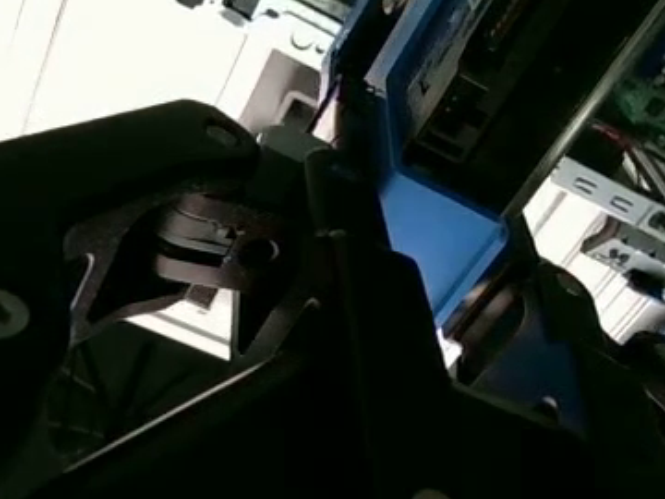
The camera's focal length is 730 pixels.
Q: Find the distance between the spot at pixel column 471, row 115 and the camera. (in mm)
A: I'd estimate 125 millimetres.
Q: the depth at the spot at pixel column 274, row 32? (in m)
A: Roughly 0.317 metres.
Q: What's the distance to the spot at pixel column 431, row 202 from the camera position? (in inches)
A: The depth is 4.9 inches.
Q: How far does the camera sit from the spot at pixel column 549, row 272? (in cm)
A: It's 12.5 centimetres away.
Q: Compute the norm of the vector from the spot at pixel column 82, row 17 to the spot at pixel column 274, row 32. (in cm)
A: Best guess: 23.4 centimetres.
